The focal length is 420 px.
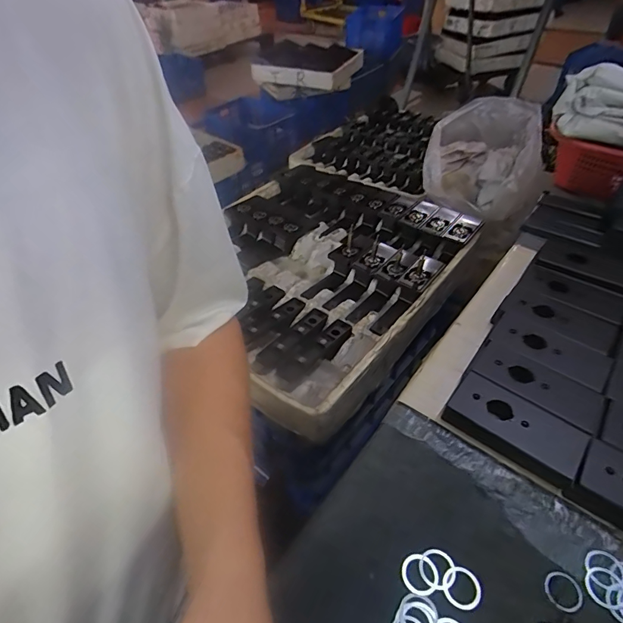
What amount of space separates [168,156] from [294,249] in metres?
0.617

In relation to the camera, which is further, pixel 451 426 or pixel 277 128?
pixel 277 128

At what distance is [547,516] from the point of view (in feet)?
1.069

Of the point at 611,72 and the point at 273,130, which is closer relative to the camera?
the point at 611,72

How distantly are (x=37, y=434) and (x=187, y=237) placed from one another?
5.85 inches

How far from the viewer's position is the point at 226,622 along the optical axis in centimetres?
20.1

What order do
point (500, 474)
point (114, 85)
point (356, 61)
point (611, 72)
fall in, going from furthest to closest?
point (356, 61) > point (611, 72) > point (500, 474) > point (114, 85)

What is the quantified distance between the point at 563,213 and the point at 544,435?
0.425 meters

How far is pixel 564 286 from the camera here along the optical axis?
478 millimetres

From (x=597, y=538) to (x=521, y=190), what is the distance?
94.6 centimetres

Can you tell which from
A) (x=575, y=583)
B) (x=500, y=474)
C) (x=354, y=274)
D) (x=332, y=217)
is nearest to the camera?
(x=575, y=583)

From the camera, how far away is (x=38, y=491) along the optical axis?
0.212 m

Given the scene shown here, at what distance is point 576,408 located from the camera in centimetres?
36.2

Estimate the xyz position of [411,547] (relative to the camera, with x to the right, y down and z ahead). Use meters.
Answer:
(0.074, 0.175, 0.312)

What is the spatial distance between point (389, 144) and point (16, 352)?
148.4 centimetres

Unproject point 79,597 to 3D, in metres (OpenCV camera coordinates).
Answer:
(-0.146, 0.180, 0.265)

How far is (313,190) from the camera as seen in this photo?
983 mm

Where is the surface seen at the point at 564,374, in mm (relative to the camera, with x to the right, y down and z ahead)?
(234, 59, 389)

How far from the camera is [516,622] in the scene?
0.280 meters

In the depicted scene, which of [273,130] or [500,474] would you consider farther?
[273,130]

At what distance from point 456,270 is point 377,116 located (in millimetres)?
735

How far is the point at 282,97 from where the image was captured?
264.0 cm

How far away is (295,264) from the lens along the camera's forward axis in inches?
33.94
